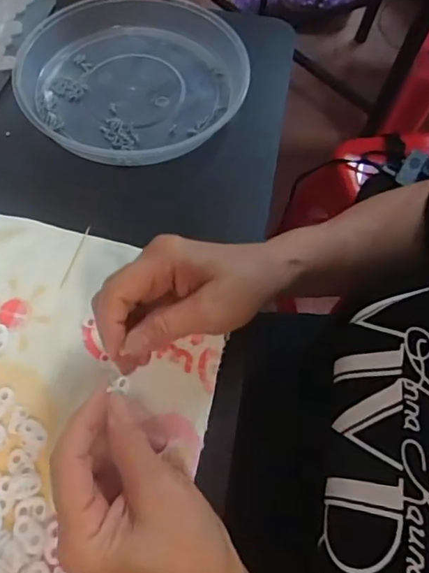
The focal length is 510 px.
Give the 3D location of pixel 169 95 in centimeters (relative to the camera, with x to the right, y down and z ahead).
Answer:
(-4.8, -20.2, 51.5)

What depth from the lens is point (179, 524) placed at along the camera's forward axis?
275 mm

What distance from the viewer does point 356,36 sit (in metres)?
1.717

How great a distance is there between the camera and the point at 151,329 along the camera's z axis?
0.322 metres

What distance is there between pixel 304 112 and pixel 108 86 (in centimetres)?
122.7

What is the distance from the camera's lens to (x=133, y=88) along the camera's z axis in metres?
0.517

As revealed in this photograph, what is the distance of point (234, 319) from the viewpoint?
32.7 cm

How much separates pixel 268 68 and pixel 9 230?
31.5 cm

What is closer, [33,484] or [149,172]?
[33,484]

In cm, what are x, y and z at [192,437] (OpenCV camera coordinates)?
(-1.8, 10.1, 38.2)

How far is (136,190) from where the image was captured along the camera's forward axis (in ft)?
1.609

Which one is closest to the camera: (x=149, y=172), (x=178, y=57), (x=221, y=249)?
(x=221, y=249)

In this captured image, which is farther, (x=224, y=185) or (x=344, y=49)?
(x=344, y=49)

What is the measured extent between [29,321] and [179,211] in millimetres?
187

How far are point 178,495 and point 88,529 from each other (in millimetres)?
47

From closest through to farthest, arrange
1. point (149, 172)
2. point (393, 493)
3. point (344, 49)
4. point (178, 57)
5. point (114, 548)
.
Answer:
1. point (114, 548)
2. point (393, 493)
3. point (149, 172)
4. point (178, 57)
5. point (344, 49)

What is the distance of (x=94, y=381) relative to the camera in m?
0.389

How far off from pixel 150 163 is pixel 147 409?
222 mm

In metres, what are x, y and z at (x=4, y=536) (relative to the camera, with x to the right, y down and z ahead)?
(-0.129, 0.149, 0.331)

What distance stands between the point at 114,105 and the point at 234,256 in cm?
25.8

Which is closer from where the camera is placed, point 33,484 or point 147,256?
point 147,256

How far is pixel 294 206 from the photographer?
3.364 feet

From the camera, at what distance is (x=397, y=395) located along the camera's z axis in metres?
0.322
